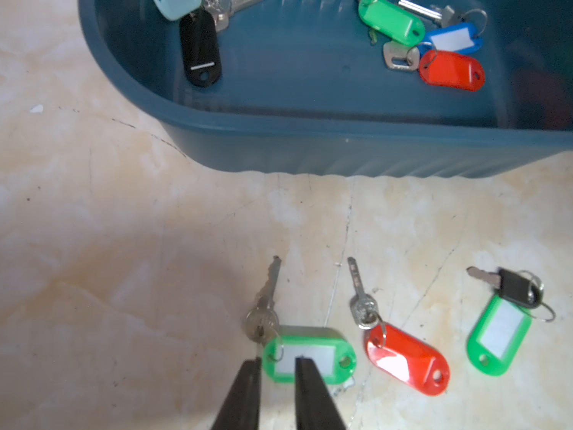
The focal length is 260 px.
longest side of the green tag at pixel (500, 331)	4 centimetres
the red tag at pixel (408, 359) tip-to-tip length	5 centimetres
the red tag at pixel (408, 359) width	2 centimetres
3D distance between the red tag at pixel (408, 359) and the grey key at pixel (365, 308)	3 centimetres
